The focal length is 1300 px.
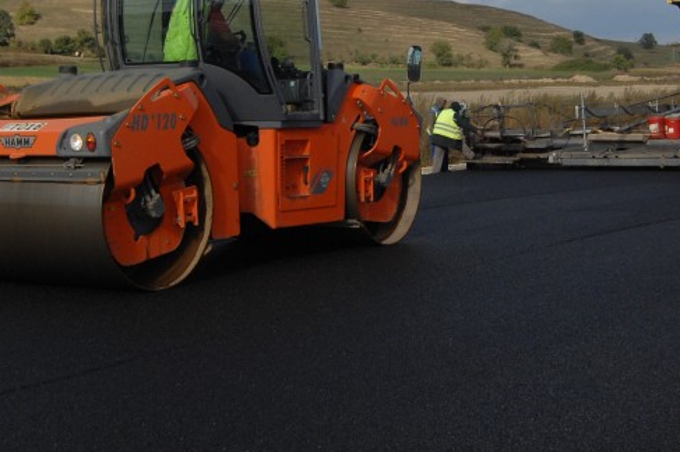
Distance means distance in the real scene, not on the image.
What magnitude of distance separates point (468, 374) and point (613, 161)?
10.6 m

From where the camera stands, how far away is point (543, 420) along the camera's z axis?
4.87 metres

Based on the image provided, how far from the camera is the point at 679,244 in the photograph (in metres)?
9.15

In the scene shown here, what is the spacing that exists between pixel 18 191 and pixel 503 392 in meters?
3.20

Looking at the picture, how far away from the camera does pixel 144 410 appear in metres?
5.13

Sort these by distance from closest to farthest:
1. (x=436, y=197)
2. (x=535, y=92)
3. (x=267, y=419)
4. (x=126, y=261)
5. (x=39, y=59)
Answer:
(x=267, y=419) < (x=126, y=261) < (x=436, y=197) < (x=535, y=92) < (x=39, y=59)

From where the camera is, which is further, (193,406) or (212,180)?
(212,180)

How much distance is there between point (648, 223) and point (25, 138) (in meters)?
5.25

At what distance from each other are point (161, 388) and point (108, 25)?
12.5 ft

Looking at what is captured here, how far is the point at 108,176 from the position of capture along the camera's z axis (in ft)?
22.7

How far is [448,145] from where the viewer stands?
1671 cm

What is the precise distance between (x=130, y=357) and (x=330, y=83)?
3.55 m

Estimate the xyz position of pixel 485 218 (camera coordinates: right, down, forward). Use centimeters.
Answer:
(124, -7, 1110)

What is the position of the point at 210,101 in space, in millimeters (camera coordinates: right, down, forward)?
(-777, -754, 7861)

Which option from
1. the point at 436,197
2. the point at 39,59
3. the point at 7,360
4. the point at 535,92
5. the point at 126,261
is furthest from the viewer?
the point at 39,59

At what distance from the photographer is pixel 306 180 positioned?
858 cm

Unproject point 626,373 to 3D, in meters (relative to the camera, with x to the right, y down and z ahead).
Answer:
(1.22, 0.63, 5.54)

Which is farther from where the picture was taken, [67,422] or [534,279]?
[534,279]

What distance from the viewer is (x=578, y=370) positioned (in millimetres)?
5606

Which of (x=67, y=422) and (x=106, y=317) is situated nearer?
(x=67, y=422)

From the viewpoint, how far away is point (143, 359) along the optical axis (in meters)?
5.97

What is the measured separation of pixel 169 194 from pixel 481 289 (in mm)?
1878

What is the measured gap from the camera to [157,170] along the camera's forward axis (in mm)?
7424
